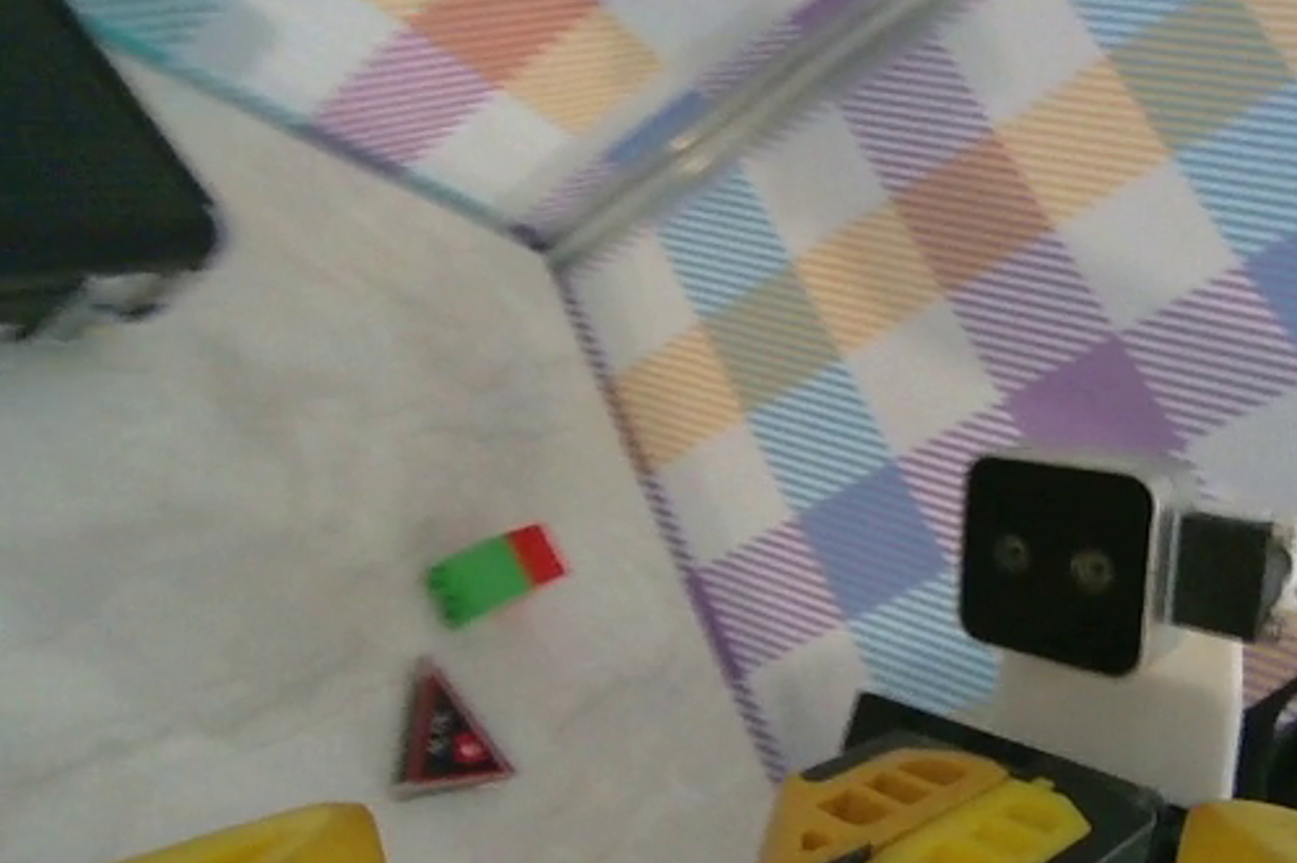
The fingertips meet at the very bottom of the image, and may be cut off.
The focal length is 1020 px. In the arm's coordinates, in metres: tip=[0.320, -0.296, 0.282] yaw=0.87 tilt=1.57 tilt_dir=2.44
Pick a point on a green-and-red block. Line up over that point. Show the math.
Green-and-red block: pixel (492, 573)
Where the gripper would land: below the picture
Offset right in the picture: about 0.078 m
Offset up in the picture: about 0.353 m
Picture right, in the arm's axes = (cos(yaw), sin(yaw)) = (cos(0.87), sin(0.87)) = (0.645, 0.764)
Picture up, in the arm's axes = (-sin(yaw), cos(yaw)) = (-0.764, 0.645)
Move = offset right * picture right + offset up * picture up = 0.078 * (0.645, 0.764) + 0.353 * (-0.764, 0.645) = (-0.219, 0.287) m
Target = tip + move = (0.320, -0.296) + (-0.219, 0.287) = (0.101, -0.009) m
Length of the move = sqrt((-0.219)^2 + 0.287^2) = 0.361 m
Lined up to begin with (within 0.02 m)? 0.361 >= 0.02, so no
